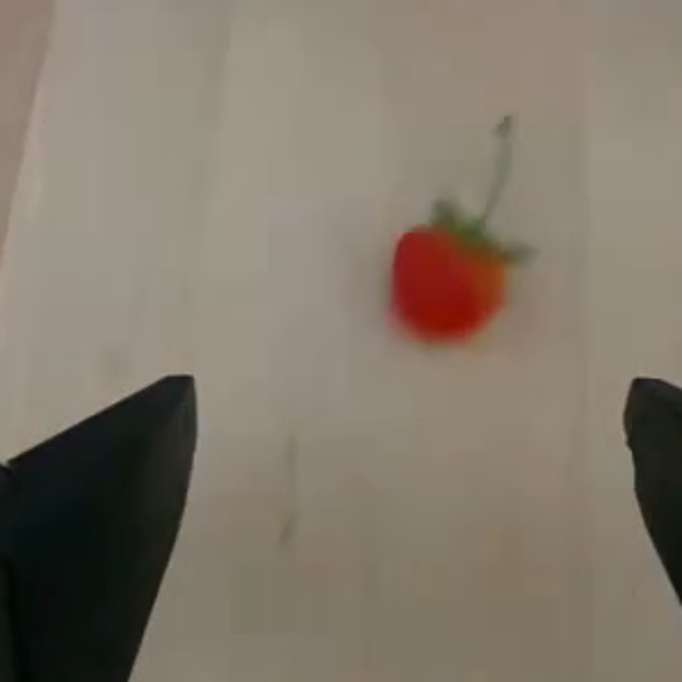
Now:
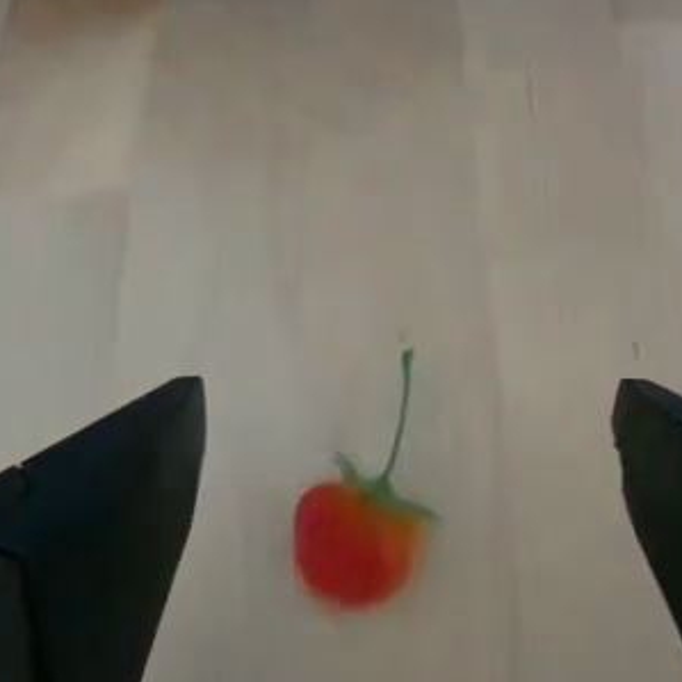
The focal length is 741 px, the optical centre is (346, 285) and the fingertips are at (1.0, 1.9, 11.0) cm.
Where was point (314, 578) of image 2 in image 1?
[405, 311]
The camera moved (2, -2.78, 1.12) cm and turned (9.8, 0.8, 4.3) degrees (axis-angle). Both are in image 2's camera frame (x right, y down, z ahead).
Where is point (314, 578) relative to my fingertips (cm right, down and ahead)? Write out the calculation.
In image 1: (405, 311)
Lens distortion: small
Without the rotation = (405, 311) rotated by (-9.8, -0.8, -4.3) degrees = (402, 435)
Disparity in y = 435 - 578 = -143 px
Pixels from centre = 435 - 285 = 150 px
Depth = (focal length * move down - pixels from centre * move ahead) / disparity = (741 * (-2.78) - 150 * 1.12) / (-143) = (-2059.98 - 168) / (-143) = -2227.98 / (-143) = 15.6 cm
Right of the camera = (x - centre x) * depth / focal length = (314 - 346) * 15.6 / 741 = -0.7 cm
Down from the camera = (y - centre y) * depth / focal length = (578 - 285) * 15.6 / 741 = 6.2 cm
Offset = (right, down, depth) - fingertips = (-0.7, 6.2, 15.6) - (1.0, 1.9, 11.0) = (-1.7, 4.3, 4.6) cm
Would closing now pinch that exact spot? no
